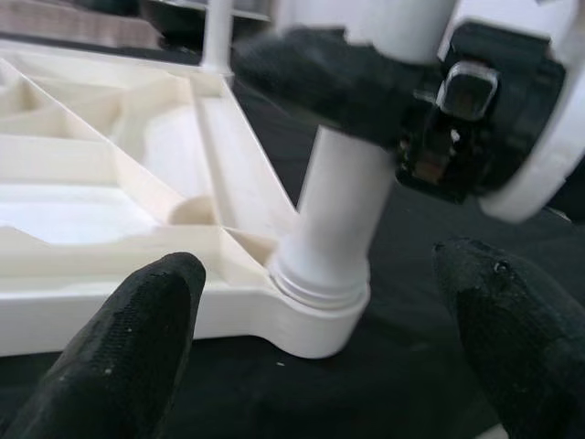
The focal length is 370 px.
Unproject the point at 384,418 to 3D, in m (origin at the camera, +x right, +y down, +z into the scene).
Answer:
(0.039, 0.086, 0.164)

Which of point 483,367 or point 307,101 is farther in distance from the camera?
point 307,101

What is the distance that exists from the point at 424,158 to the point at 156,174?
20.4 centimetres

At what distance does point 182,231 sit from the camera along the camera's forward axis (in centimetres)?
17.6

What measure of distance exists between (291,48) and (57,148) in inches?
7.80

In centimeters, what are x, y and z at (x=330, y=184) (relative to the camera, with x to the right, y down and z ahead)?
(1.3, -1.4, 14.4)

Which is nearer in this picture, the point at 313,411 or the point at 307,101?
the point at 307,101

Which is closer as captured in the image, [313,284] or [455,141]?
[455,141]

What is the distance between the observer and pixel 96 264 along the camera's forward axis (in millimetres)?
157

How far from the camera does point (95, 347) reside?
0.061 meters

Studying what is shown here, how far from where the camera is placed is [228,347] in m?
0.169

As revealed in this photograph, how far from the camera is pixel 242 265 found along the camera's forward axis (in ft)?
0.584

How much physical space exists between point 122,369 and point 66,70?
40.9cm

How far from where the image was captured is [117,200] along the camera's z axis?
0.228 m

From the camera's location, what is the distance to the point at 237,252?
179 millimetres

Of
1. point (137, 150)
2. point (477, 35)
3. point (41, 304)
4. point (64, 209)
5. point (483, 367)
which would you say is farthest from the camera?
point (137, 150)

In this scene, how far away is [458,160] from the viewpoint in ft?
0.351

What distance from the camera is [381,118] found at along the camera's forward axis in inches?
4.21

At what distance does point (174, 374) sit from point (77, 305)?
0.083m

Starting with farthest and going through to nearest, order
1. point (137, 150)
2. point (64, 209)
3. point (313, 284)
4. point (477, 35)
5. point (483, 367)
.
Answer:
point (137, 150)
point (64, 209)
point (313, 284)
point (477, 35)
point (483, 367)

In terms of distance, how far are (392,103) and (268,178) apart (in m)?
0.148

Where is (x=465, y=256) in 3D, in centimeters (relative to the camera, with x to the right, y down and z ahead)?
(3.9, 0.8, 8.6)

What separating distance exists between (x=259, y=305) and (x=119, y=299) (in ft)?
0.326
